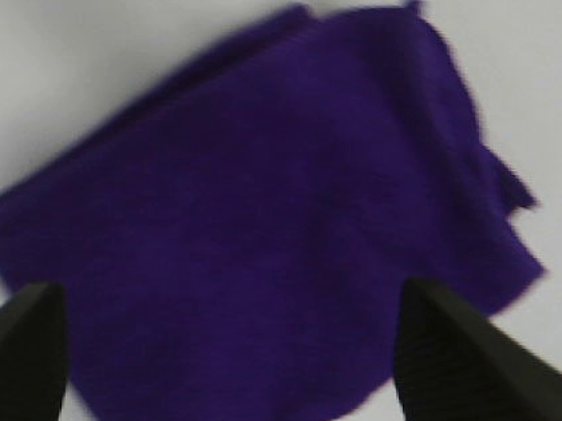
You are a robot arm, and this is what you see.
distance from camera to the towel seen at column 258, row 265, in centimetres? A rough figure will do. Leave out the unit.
24

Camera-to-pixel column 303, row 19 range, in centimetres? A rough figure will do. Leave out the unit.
25

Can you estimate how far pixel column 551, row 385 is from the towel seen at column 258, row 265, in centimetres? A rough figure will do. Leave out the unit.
16

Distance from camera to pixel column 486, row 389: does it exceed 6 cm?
yes

